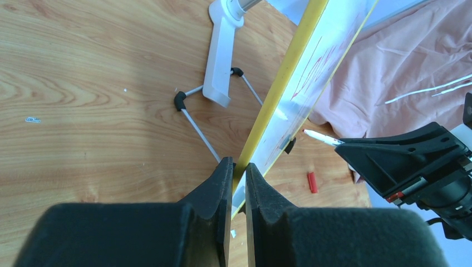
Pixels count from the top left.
the small red cap at column 312, row 182 offset left or right of the jaws ... 6 inches right
fingers to the small red cap at column 312, row 182 forward along the gripper's axis ... 6 inches
